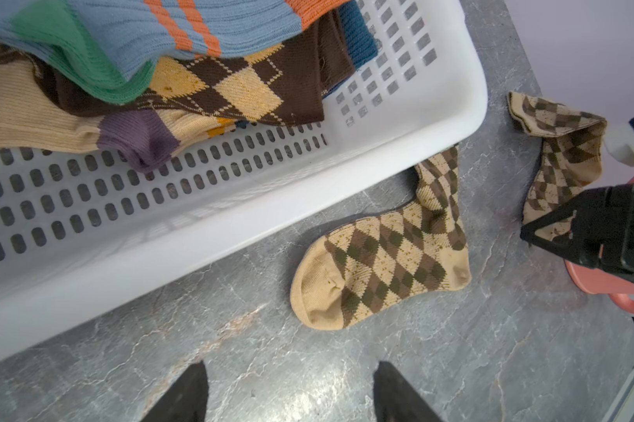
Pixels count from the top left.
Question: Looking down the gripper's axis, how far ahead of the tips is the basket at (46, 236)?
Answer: 7.6 centimetres.

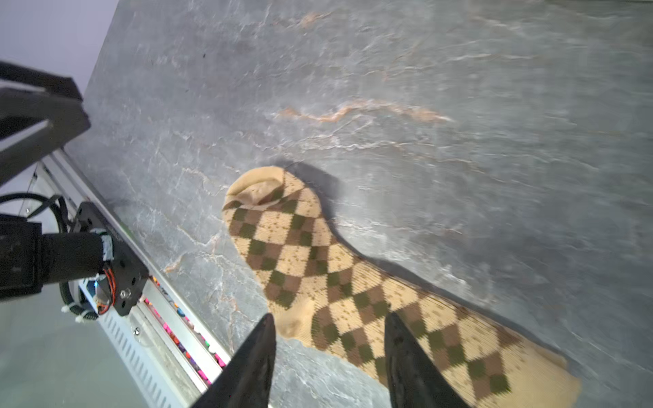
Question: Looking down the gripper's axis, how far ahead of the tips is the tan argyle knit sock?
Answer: 7.9 centimetres.

